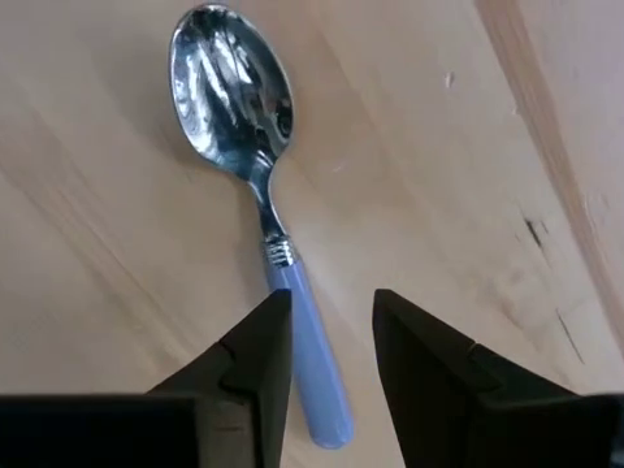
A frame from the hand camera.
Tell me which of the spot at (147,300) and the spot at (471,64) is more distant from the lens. spot at (147,300)
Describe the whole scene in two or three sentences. A metal spoon with a blue-purple handle lies on a pale wooden surface with visible grain and a few dark marks. The two black fingers of a gripper reach in from the bottom of the view, with the end of the handle between them.
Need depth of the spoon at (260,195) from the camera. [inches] 5.6
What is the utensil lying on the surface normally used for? Eating or stirring food
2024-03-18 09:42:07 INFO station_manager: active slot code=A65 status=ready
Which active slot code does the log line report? A65
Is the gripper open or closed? The gripper is open.
